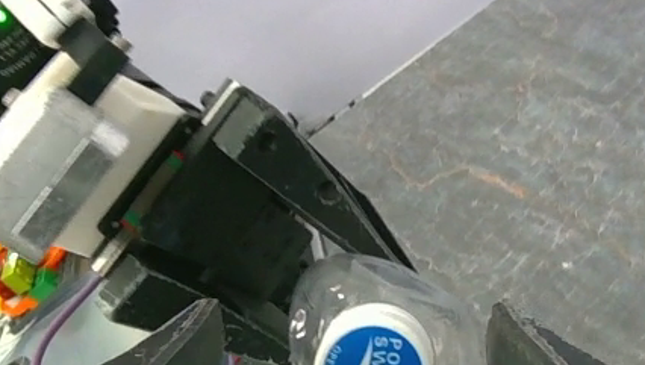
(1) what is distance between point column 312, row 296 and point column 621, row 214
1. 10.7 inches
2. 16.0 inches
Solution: 1
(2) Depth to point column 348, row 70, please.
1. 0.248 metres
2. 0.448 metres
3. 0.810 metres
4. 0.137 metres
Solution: 3
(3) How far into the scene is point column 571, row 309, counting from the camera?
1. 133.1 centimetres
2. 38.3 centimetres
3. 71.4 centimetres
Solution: 2
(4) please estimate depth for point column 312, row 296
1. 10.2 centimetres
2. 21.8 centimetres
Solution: 2
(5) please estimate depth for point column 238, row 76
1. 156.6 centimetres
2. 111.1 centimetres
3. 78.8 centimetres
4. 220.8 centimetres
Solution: 3
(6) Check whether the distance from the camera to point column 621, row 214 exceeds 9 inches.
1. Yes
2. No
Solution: 1
